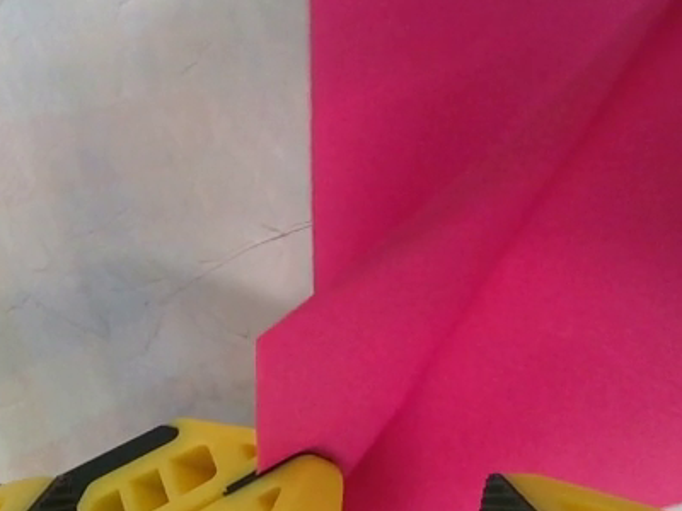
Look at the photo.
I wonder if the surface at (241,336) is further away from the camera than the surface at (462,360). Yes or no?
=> Yes
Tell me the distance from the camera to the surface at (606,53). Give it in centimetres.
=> About 12.0 cm
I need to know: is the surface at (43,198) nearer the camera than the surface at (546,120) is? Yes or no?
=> No
